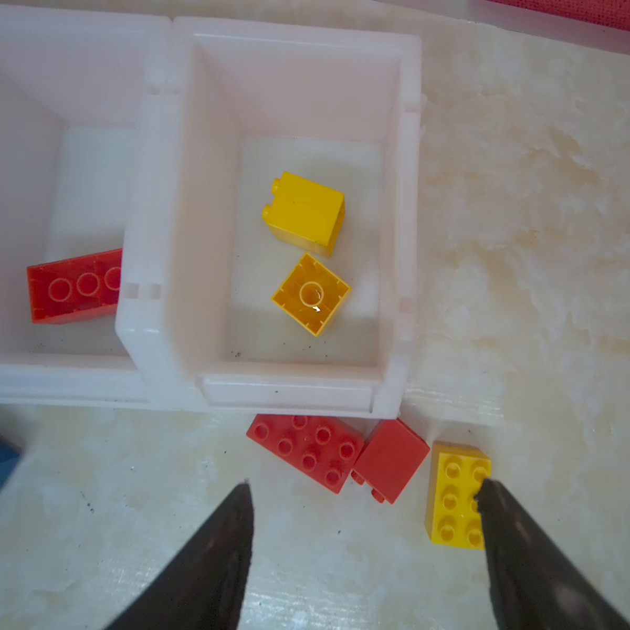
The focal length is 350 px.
- How far does the arm still need to advance before the fingertips are even with the loose yellow oblong brick seen at (454,490) (cm)? Just the number.
= 8.0
- Relative to the gripper, how far over to the left or right is the yellow bin seen at (293,389) (cm)?
= 3.8 to the left
- how much further does the gripper need to advance to be level with the yellow bin seen at (293,389)
I need it in cm. Just the number.
= 8.8
- left or right for the loose yellow oblong brick seen at (454,490)
= right
